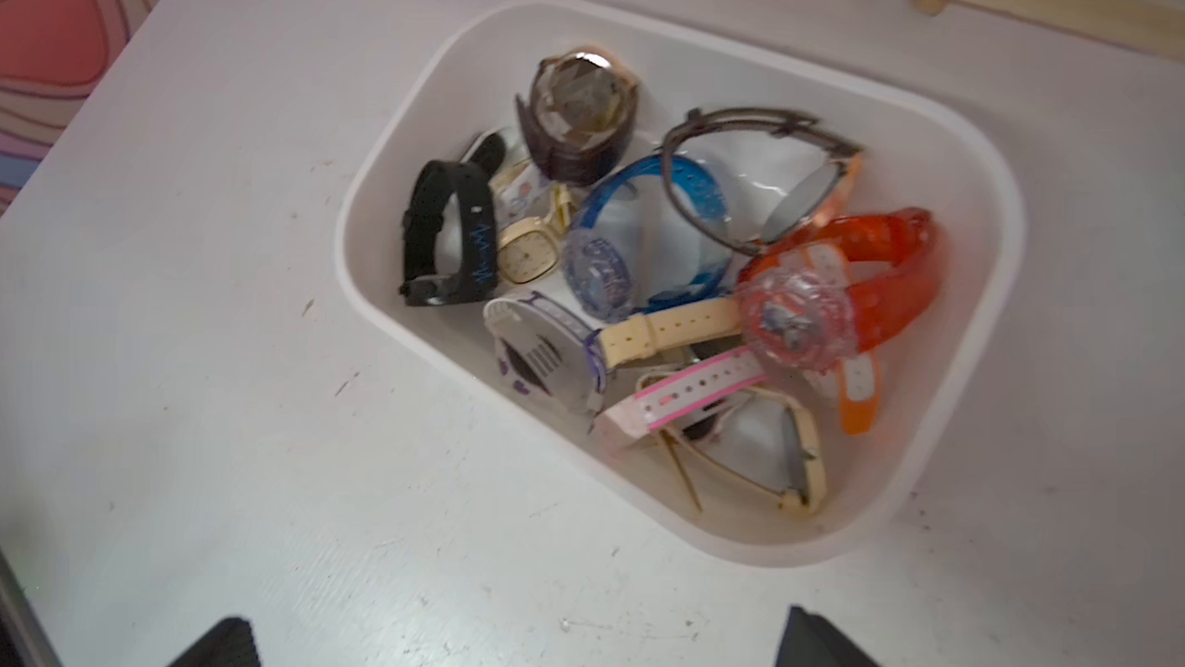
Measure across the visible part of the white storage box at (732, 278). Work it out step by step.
Actual size ≈ 26.1 cm
Opposite edges: (405, 102), (957, 400)
Apparent size = sqrt((957 - 405)^2 + (400 - 102)^2) = 627 px
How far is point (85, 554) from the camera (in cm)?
33.3
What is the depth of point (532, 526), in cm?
26.1
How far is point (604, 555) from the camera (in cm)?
24.8
